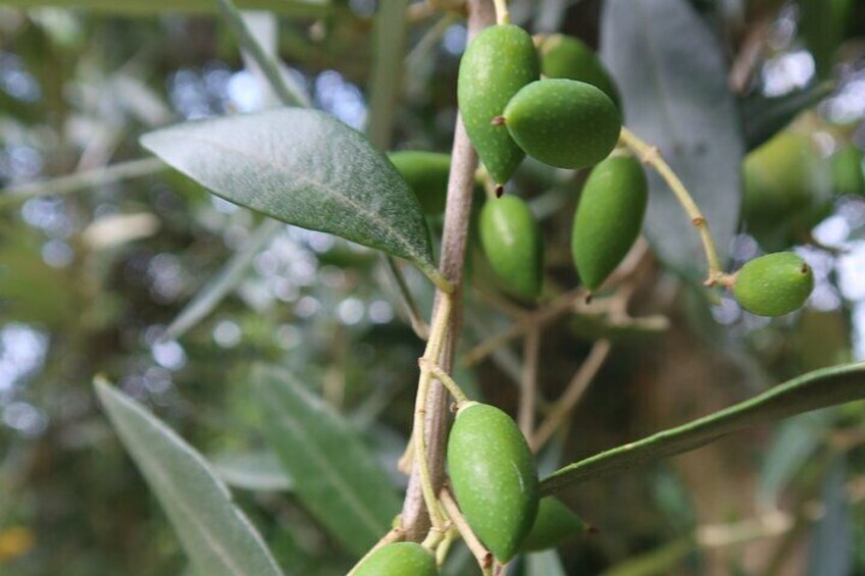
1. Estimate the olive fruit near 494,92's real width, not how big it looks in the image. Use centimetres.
Approx. 1 cm.
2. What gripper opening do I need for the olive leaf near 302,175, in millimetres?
Approx. 14 mm.
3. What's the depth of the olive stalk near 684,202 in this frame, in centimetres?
Approx. 17 cm.
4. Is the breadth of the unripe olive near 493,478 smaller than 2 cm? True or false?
True.
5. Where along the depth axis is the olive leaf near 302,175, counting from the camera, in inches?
Approx. 7 in.
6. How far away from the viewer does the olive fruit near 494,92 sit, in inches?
Approx. 6 in.
